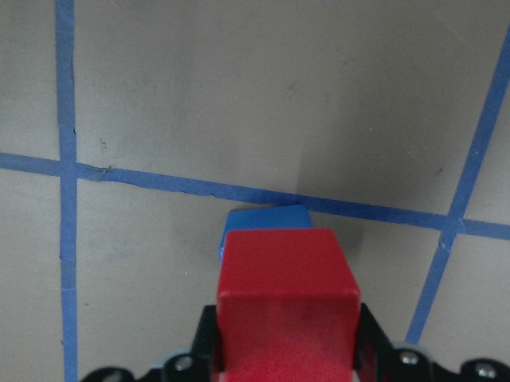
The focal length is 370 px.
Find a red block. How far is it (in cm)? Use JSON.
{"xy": [288, 308], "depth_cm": 12.8}
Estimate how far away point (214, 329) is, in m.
0.14
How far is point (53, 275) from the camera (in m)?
0.24
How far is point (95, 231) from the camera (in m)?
0.23
